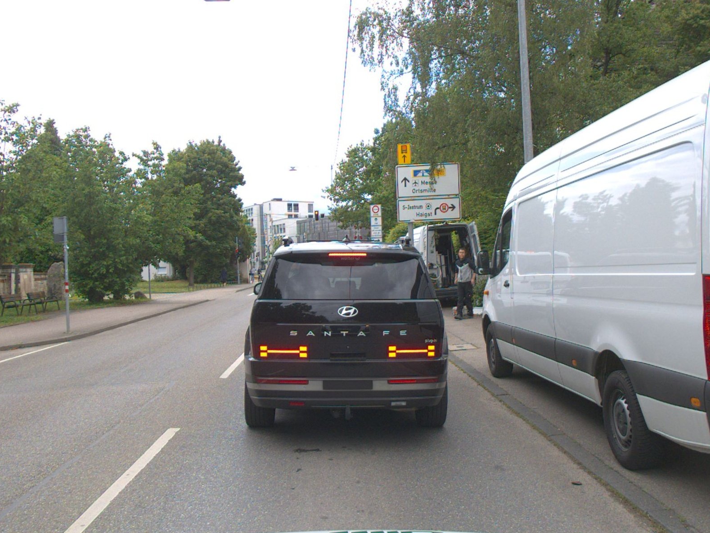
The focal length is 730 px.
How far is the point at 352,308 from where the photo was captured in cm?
593

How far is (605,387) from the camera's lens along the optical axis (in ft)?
19.2

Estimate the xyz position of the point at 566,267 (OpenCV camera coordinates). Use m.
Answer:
(1.93, 0.01, 6.64)

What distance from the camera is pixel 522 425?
23.1 feet

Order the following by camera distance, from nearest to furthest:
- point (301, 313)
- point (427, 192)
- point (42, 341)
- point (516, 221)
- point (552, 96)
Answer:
point (301, 313) < point (516, 221) < point (42, 341) < point (552, 96) < point (427, 192)

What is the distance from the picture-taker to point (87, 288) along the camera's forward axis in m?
31.9

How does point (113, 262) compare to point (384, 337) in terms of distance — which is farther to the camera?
point (113, 262)

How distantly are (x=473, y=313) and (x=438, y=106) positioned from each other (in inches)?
258

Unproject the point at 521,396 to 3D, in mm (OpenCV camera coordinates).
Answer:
(1905, 1412, 8335)

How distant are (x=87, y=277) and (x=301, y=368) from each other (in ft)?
94.0

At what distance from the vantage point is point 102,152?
102 ft

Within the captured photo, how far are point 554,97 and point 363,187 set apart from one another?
45.8 m

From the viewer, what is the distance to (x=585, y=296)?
6080mm

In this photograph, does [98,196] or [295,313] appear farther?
[98,196]

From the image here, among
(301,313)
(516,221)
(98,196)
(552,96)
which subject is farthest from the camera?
(98,196)

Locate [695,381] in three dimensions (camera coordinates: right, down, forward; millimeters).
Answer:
(2021, 649, 4326)

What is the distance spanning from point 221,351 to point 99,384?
10.7 feet

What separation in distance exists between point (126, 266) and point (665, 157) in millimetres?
30958

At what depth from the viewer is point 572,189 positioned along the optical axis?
6572 mm

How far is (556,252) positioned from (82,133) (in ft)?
91.6

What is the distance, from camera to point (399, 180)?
23042 mm

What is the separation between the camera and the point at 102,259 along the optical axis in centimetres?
3331

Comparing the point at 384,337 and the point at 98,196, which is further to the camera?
the point at 98,196
